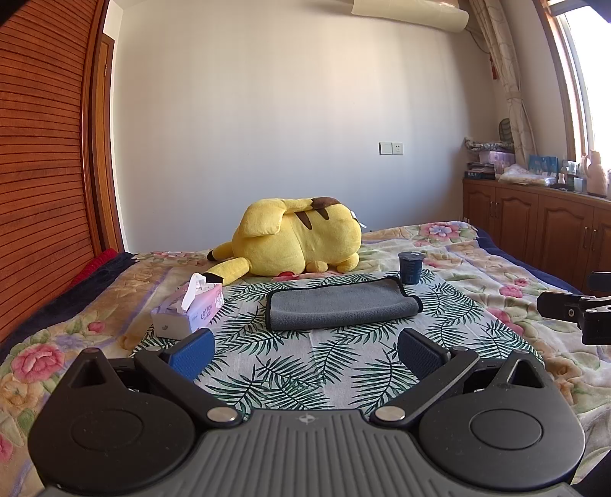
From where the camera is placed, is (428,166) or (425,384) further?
(428,166)

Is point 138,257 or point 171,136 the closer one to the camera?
point 138,257

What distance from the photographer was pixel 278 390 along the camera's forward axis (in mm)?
344

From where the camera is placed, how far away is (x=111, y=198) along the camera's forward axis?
1544 mm

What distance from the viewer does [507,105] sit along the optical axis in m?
1.34

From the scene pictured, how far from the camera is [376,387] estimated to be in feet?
1.09

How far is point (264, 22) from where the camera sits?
136.6 cm

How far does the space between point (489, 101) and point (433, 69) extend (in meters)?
0.54

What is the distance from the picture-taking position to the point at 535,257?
3.840ft

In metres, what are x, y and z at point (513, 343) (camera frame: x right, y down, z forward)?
(0.345, 0.131, 0.374)

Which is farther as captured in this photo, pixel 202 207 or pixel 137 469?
pixel 202 207

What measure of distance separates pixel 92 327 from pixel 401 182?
6.031 feet

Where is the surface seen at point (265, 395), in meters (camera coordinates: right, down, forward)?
(-0.055, 0.167, 0.336)

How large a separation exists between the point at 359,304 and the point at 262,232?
345mm

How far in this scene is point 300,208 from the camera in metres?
0.81

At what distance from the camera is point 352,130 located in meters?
1.66

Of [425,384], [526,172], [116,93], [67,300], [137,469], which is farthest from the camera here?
[116,93]

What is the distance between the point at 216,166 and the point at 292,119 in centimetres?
56.3

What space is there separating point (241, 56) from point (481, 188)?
180.1 centimetres

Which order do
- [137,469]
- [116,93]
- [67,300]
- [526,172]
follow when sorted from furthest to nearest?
[116,93] > [526,172] > [67,300] > [137,469]

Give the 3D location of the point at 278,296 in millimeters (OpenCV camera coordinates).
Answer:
(-64, 68, 607)

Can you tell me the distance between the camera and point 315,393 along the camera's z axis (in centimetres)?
33.4

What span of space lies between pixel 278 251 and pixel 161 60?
1.74m
